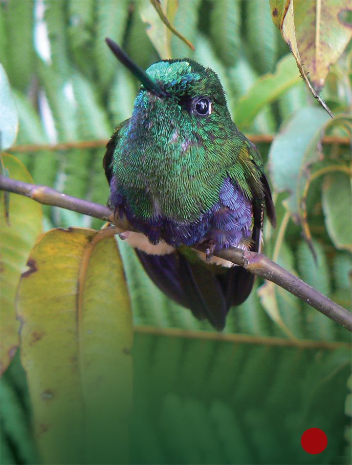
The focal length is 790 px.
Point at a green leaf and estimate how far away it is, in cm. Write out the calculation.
Position in the image: (296, 152)
Opposite edges: (287, 208), (310, 106)
Size in pixels = sqrt((310 - 287)^2 + (208 - 106)^2) = 105 px
Physical size: about 2.4 cm
Depth = focal length * physical size / size in pixels = 790 * 2.4 / 105 = 18.1 cm
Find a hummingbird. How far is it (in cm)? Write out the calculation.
Position in the image: (187, 185)
Opposite edges: (162, 60), (218, 329)
Size in pixels = sqrt((218 - 162)^2 + (329 - 60)^2) = 275 px
Physical size: about 5.8 cm
Depth = focal length * physical size / size in pixels = 790 * 5.8 / 275 = 16.7 cm
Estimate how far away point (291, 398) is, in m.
0.236
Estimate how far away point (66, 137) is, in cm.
24.8
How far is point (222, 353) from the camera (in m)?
0.240
